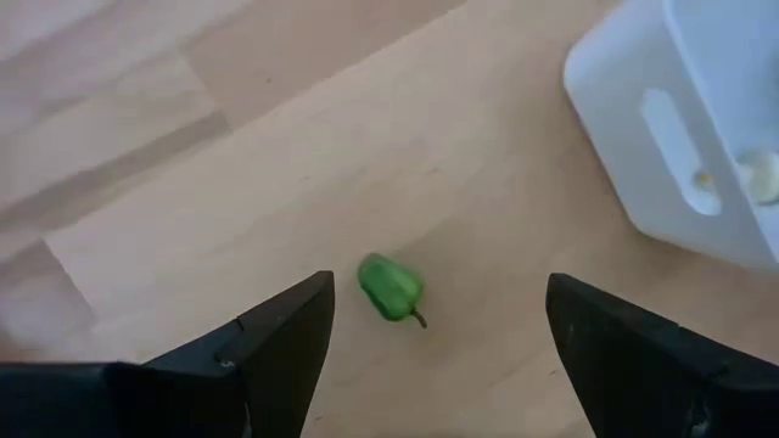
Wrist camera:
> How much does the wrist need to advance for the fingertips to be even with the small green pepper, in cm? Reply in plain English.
The gripper's remaining advance to be level with the small green pepper is 8 centimetres.
